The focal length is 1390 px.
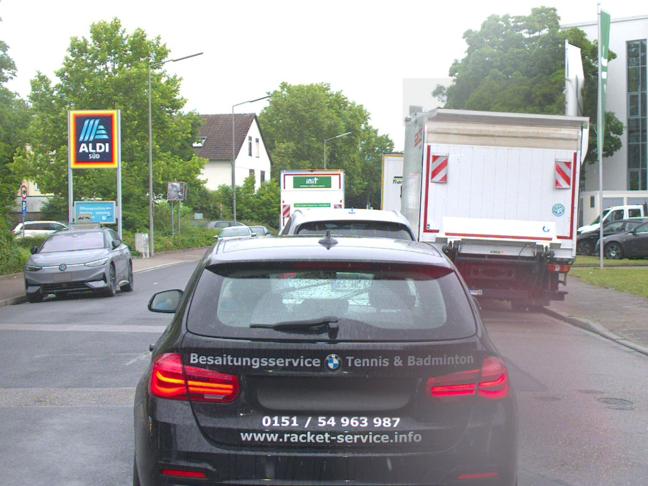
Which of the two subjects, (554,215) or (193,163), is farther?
(193,163)

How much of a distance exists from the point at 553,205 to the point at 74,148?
48504 millimetres

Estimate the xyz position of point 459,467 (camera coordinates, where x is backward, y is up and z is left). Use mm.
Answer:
(-5654, -908, -552)

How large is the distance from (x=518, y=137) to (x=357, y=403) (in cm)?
1698

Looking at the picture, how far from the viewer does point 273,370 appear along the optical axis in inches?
226

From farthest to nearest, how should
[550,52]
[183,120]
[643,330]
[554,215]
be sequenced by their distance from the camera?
[550,52]
[183,120]
[554,215]
[643,330]

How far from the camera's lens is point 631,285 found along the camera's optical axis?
97.4 feet

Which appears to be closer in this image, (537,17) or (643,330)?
(643,330)

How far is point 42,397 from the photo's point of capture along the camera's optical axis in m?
12.0

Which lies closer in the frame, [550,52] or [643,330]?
[643,330]

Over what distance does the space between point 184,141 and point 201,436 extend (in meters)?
66.4

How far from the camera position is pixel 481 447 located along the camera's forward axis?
5.71 metres

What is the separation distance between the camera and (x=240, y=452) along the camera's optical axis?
5.63 m

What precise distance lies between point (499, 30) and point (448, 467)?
74.4 m

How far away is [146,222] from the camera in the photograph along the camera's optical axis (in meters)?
65.9

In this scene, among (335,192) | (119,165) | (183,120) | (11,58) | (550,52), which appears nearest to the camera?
(11,58)

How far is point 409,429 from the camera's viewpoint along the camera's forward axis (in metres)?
5.68

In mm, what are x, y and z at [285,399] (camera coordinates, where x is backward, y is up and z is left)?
(-5689, -636, 158)

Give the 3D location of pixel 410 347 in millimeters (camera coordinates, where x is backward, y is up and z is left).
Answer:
(-5700, -426, -353)

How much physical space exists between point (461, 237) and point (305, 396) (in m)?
16.7

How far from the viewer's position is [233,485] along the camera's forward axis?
562cm

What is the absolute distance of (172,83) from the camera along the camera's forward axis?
7092 centimetres

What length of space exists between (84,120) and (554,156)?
130 feet
